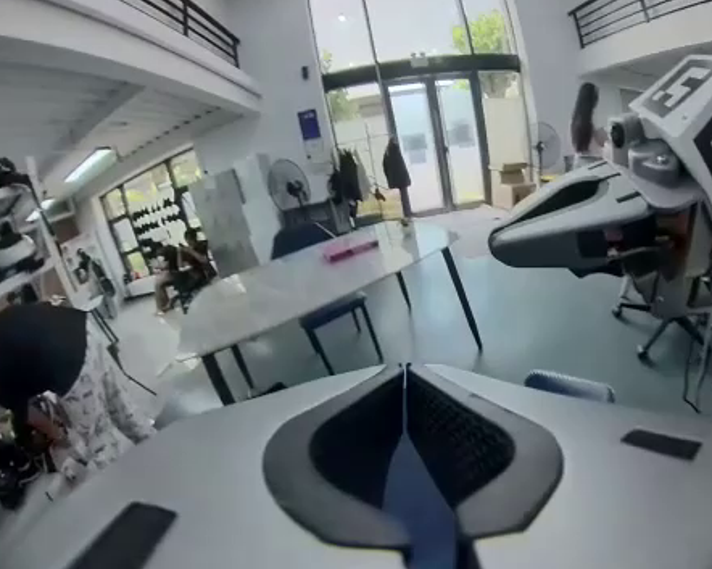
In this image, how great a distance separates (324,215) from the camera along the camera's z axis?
4.242 metres

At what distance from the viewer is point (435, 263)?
98.82 inches

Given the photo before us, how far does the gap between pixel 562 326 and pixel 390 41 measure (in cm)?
504.4

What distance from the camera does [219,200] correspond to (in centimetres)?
403.4

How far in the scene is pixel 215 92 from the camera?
7.960 feet

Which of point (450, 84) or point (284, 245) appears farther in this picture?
point (450, 84)

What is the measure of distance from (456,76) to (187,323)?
5.149 m

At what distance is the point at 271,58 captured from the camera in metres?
3.183

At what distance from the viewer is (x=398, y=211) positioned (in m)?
4.388

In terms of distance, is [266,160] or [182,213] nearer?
[266,160]

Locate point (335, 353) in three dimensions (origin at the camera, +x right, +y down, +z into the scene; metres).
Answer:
(-0.146, 0.487, 1.738)

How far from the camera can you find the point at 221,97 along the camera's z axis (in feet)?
8.474

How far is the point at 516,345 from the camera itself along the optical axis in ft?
4.300

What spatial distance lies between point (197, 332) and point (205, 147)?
15.626ft

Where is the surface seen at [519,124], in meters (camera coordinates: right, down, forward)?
(3.031, -2.972, 3.311)

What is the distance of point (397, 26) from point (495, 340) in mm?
5218

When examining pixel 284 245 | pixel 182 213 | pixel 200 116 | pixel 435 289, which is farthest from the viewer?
pixel 182 213
